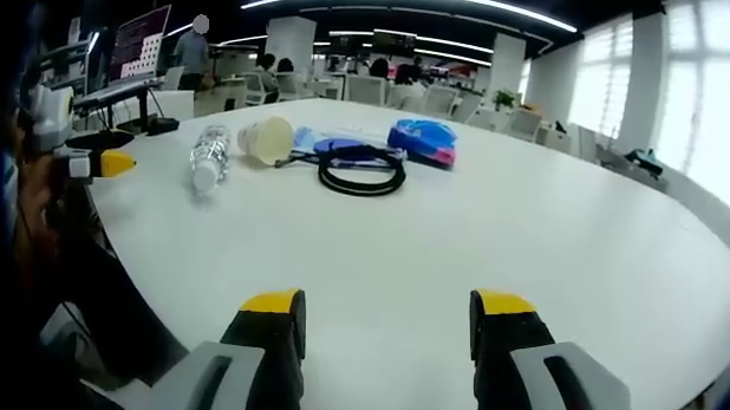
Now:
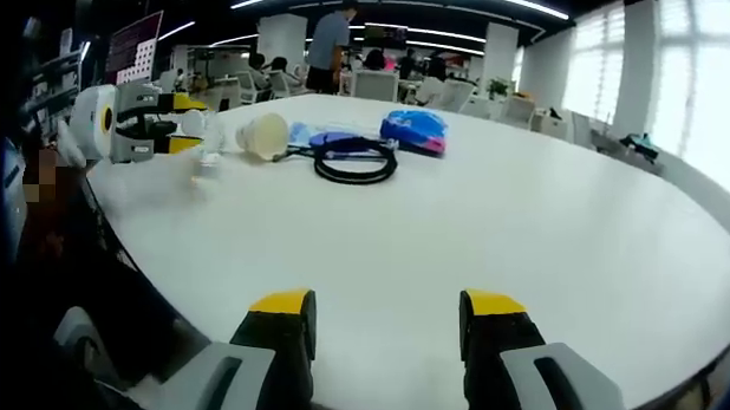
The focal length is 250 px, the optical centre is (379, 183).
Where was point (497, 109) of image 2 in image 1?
[503, 121]
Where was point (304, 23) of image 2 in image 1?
[313, 26]
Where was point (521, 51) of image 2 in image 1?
[528, 63]
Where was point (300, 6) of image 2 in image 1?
[310, 9]
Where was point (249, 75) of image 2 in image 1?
[258, 75]
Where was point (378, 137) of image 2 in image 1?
[386, 146]
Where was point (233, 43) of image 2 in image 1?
[241, 43]
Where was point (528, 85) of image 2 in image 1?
[534, 98]
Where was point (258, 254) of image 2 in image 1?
[255, 267]
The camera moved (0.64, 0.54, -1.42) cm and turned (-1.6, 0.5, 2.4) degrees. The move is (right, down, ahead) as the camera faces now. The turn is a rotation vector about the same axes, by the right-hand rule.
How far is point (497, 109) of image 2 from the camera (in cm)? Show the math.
Same point in image 1: (503, 121)
Lens distortion: too large to triangulate
Estimated depth ≈ 293.3 cm
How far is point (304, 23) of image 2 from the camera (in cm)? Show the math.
Same point in image 1: (313, 26)
Lens distortion: too large to triangulate
Estimated depth ≈ 474.3 cm
